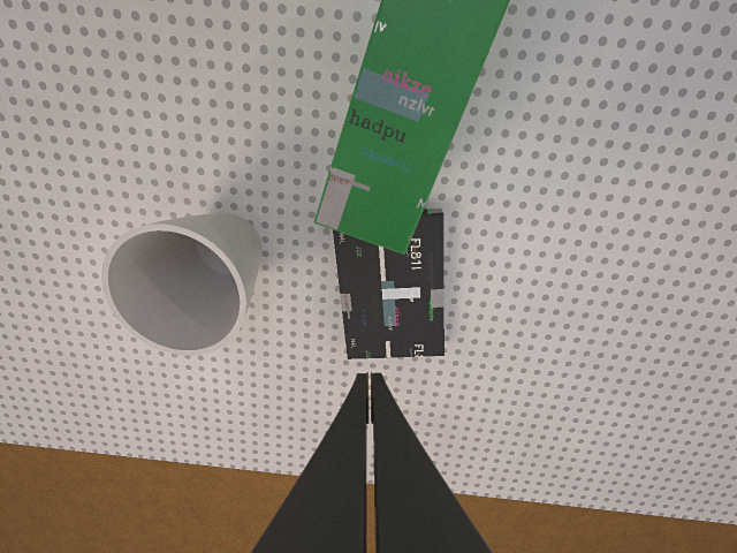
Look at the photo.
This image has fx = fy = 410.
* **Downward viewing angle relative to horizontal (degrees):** 66
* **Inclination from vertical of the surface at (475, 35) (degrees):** 90
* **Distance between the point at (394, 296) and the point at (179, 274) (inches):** 4.7
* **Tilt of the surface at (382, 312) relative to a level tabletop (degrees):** 0
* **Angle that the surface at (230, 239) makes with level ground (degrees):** 80
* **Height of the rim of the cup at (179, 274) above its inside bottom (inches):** 2.4
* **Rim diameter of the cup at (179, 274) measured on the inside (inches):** 2.3
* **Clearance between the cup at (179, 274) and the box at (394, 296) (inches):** 1.6
